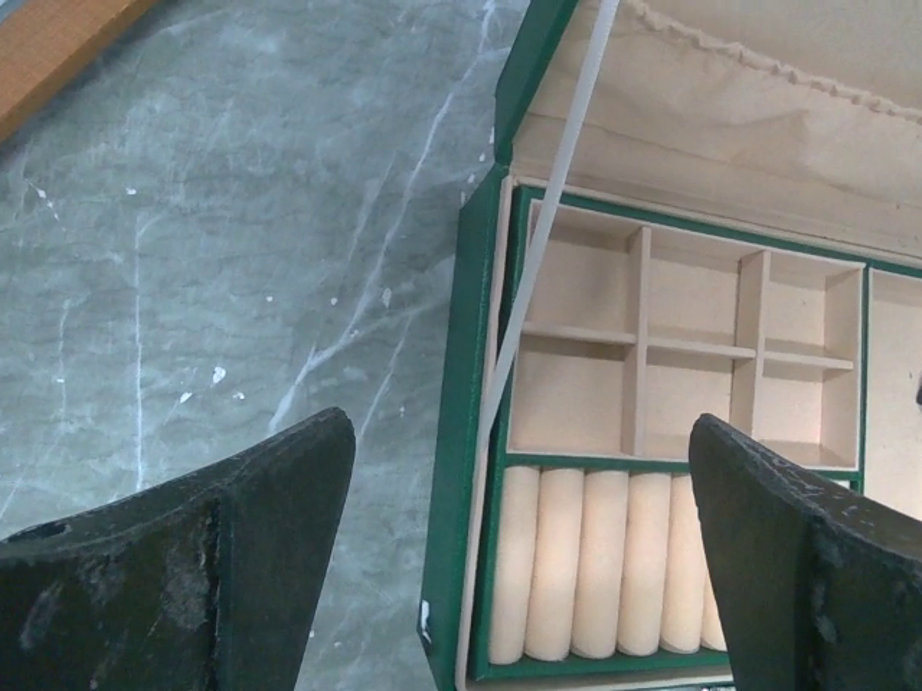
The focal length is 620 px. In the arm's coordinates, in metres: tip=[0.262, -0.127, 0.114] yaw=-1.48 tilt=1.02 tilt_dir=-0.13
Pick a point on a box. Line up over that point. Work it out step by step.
Box: pixel (764, 288)
Spot straight below the gripper: (471, 418)
Error right in the picture: about 0.112 m
Error up in the picture: about 0.049 m
Picture right, in the arm's axes = (cos(yaw), sin(yaw)) = (cos(-1.48), sin(-1.48)) = (0.091, -0.996)
Picture up, in the arm's axes = (-sin(yaw), cos(yaw)) = (0.996, 0.091)
Move = error right * picture right + error up * picture up = 0.112 * (0.091, -0.996) + 0.049 * (0.996, 0.091) = (0.059, -0.107) m
New position = tip + move = (0.262, -0.127) + (0.059, -0.107) = (0.321, -0.234) m
Length of the move = sqrt(0.059^2 + (-0.107)^2) = 0.122 m
Lined up before the move (within 0.02 m)? 0.122 >= 0.02, so no
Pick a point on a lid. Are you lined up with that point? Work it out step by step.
Lid: pixel (768, 121)
Spot straight below the gripper: (471, 418)
Error right in the picture: about 0.095 m
Error up in the picture: about 0.101 m
Picture right, in the arm's axes = (cos(yaw), sin(yaw)) = (cos(-1.48), sin(-1.48)) = (0.091, -0.996)
Picture up, in the arm's axes = (-sin(yaw), cos(yaw)) = (0.996, 0.091)
Move = error right * picture right + error up * picture up = 0.095 * (0.091, -0.996) + 0.101 * (0.996, 0.091) = (0.109, -0.085) m
New position = tip + move = (0.262, -0.127) + (0.109, -0.085) = (0.371, -0.212) m
Length of the move = sqrt(0.109^2 + (-0.085)^2) = 0.138 m
Lined up (within 0.02 m)? 0.138 >= 0.02, so no
